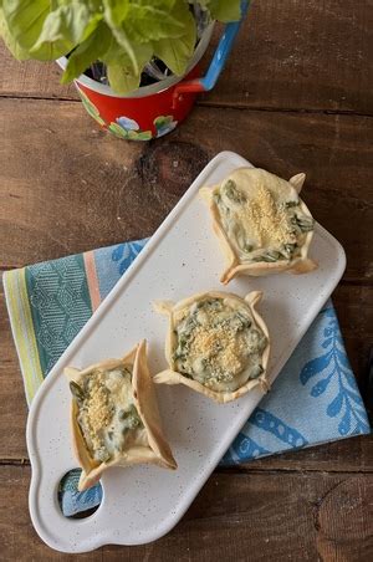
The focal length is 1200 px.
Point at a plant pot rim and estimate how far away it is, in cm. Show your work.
Position in the image: (149, 87)
Endpoints: (75, 81), (204, 52)
Span in the image = sqrt((204 - 75)^2 + (81 - 52)^2) = 132 px
True span ≈ 10.3 cm
Depth = focal length * true span / span in the image = 1200 * 10.3 / 132 = 93.6 cm
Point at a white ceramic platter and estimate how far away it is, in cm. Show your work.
Position in the image: (180, 405)
Endpoints: (61, 547), (248, 163)
Span in the image = sqrt((248 - 61)^2 + (547 - 163)^2) = 427 px
True span ≈ 35.8 cm
Depth = focal length * true span / span in the image = 1200 * 35.8 / 427 = 100.6 cm
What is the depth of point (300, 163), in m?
1.05
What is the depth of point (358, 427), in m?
1.00
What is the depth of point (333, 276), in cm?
101.7
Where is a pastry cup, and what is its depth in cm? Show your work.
Position in the image: (143, 412)
Endpoints: (118, 465), (137, 345)
Span in the image = sqrt((137 - 118)^2 + (465 - 345)^2) = 121 px
True span ≈ 9.8 cm
Depth = focal length * true span / span in the image = 1200 * 9.8 / 121 = 97.2 cm
